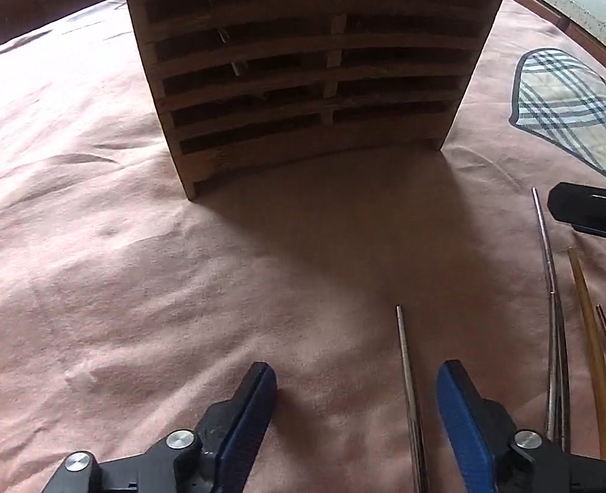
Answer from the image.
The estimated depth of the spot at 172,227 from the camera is 6.2 in.
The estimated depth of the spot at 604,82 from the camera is 10.4 in.
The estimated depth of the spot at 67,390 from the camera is 4.5 in.
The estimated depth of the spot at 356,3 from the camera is 4.5 in.
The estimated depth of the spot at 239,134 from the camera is 6.0 in.
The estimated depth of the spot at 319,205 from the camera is 6.5 in.
